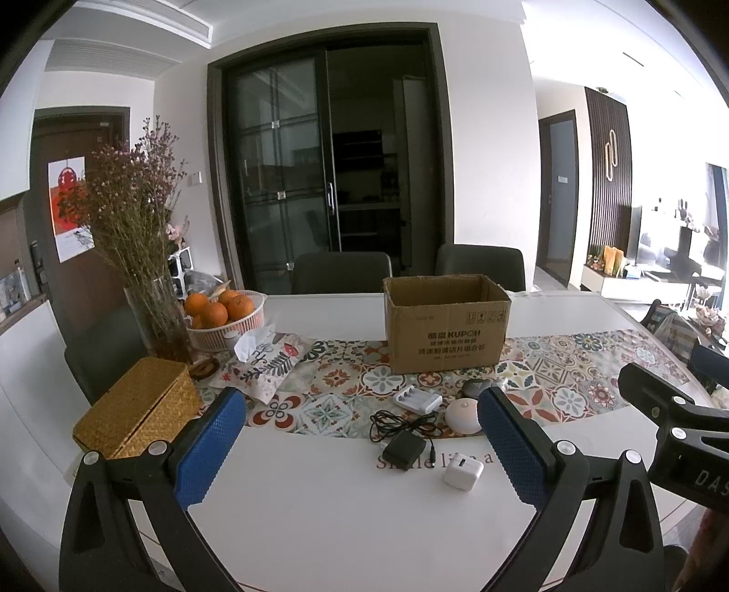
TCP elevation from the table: 10.8 in
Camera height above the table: 14.3 in
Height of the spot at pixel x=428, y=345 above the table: 2.9 in
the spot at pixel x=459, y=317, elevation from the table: 5.1 in
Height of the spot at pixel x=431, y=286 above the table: 5.3 in
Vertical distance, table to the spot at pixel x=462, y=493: 0.0 in
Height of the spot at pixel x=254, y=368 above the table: 2.4 in
